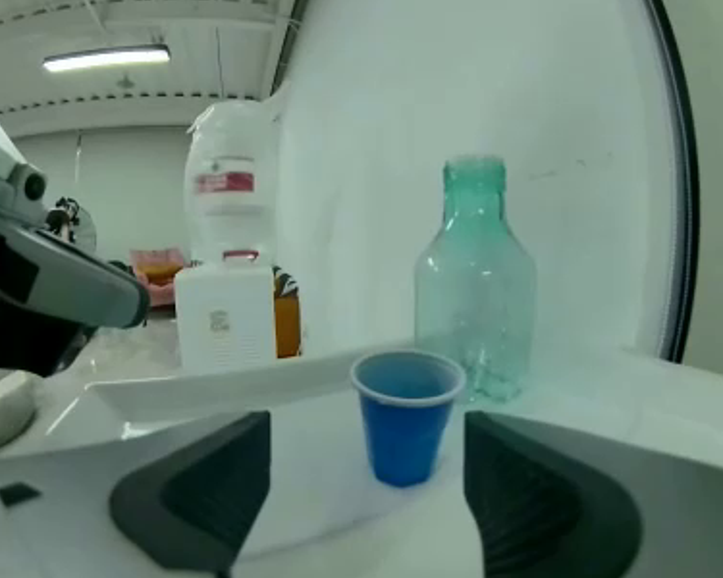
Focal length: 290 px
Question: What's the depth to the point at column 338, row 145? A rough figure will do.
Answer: 104 centimetres

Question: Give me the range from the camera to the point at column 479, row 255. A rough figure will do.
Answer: 25 centimetres

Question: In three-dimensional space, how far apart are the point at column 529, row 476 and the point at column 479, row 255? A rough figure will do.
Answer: 22 centimetres

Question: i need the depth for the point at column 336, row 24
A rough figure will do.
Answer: 101 centimetres

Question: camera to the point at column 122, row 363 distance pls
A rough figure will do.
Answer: 241 centimetres

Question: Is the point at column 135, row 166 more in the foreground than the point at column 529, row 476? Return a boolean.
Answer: False

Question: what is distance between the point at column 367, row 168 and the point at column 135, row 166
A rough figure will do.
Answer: 437 centimetres

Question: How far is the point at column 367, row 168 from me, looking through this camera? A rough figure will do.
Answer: 81 centimetres

